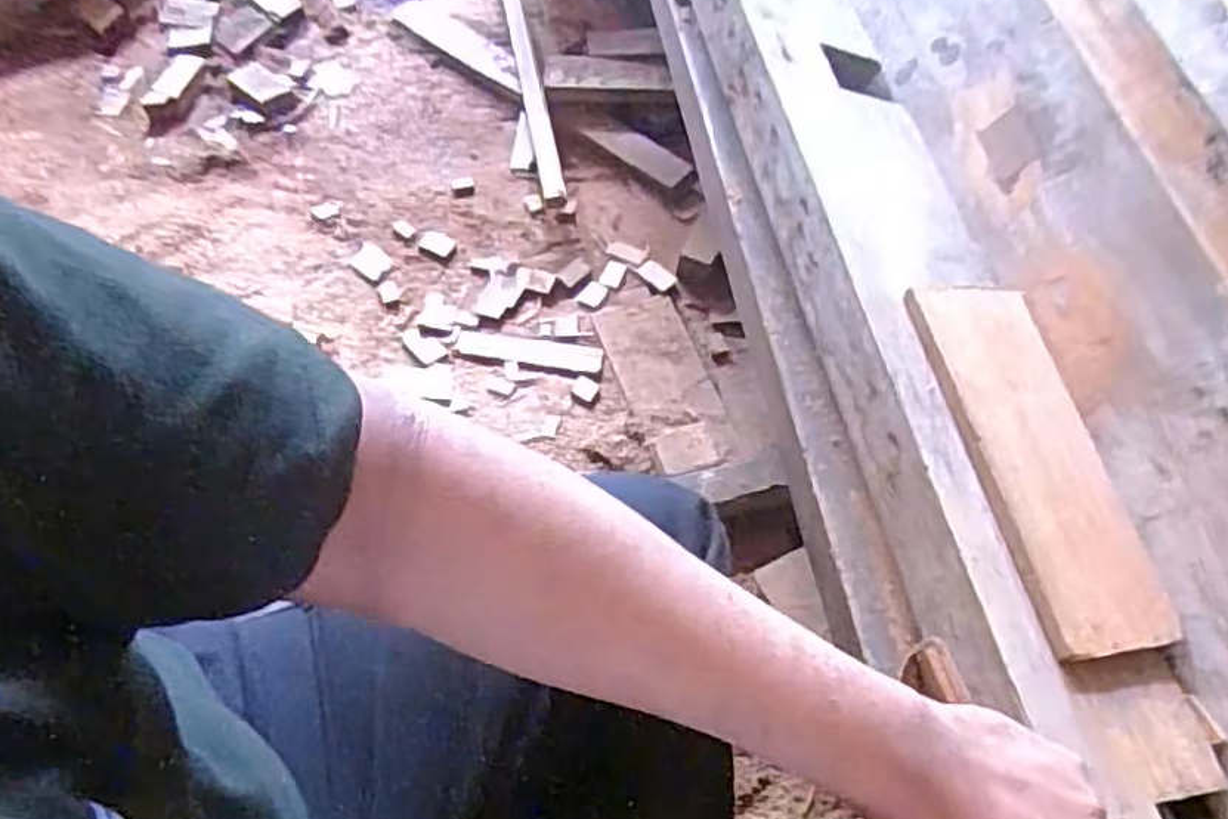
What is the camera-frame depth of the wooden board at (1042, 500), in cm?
56.4
